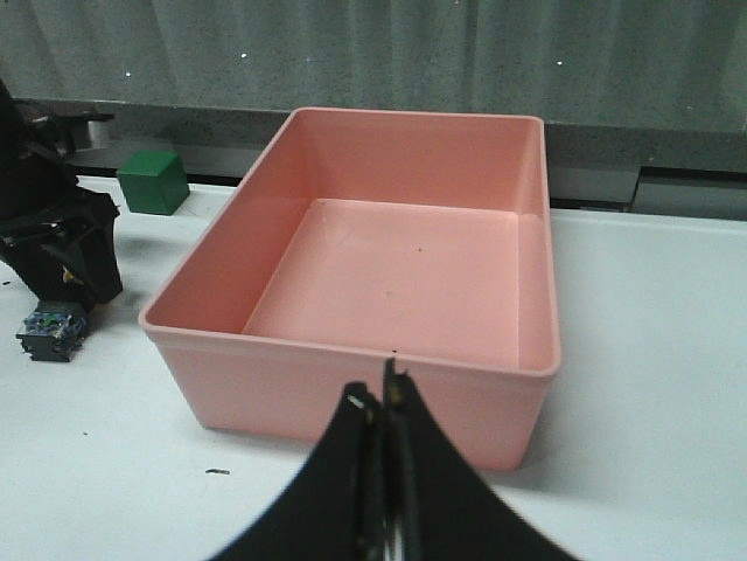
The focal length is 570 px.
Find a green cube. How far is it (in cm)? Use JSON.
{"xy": [152, 178], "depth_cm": 58.9}
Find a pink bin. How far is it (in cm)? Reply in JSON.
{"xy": [382, 234], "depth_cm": 56.9}
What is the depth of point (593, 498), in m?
0.349
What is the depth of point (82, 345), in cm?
47.0
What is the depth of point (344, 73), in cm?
66.7
